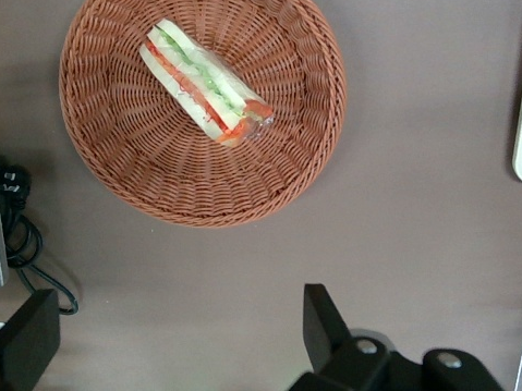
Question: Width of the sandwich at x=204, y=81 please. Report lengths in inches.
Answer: I'd say 2.2 in.

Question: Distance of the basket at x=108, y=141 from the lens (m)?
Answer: It's roughly 0.475 m from the lens.

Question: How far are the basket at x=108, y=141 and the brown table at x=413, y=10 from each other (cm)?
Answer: roughly 36.1 cm

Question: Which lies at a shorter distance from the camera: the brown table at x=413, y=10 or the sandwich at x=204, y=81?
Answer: It looks like the sandwich is nearer.

